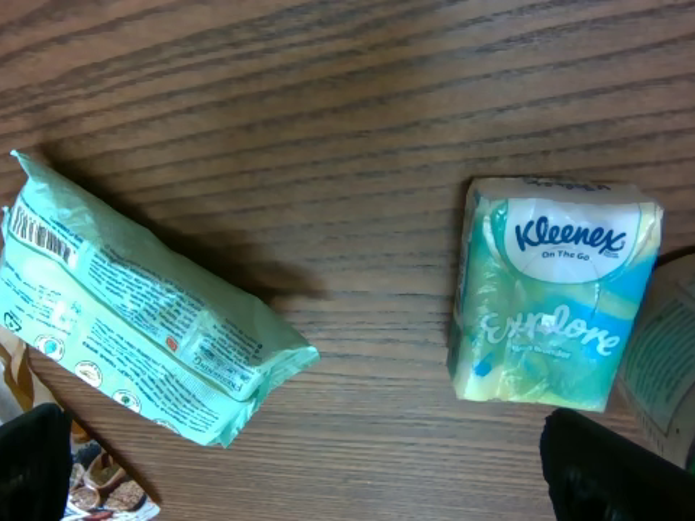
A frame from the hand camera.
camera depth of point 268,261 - 18.0 cm
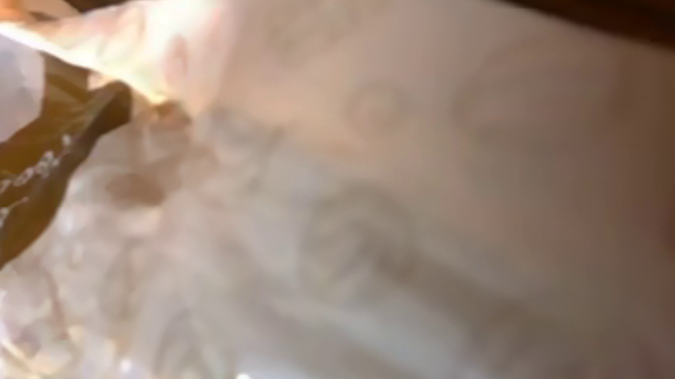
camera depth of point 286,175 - 7.3 cm
